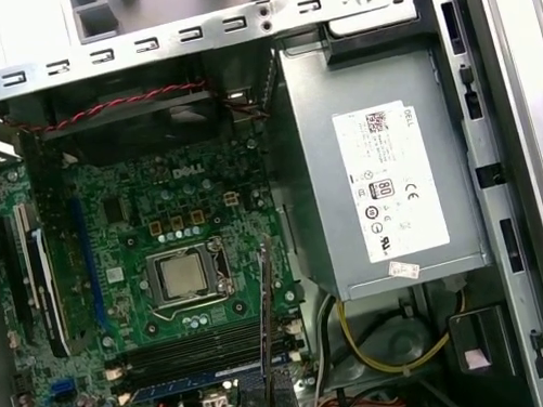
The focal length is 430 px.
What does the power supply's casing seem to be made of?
Grey sheet metal
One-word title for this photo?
Hardware
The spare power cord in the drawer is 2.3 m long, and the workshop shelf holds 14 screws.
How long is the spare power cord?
The spare power cord is 2.3 m long.
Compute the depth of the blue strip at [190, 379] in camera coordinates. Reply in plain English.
It's 333 mm away.
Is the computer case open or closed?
The computer case is open, with its insides showing.
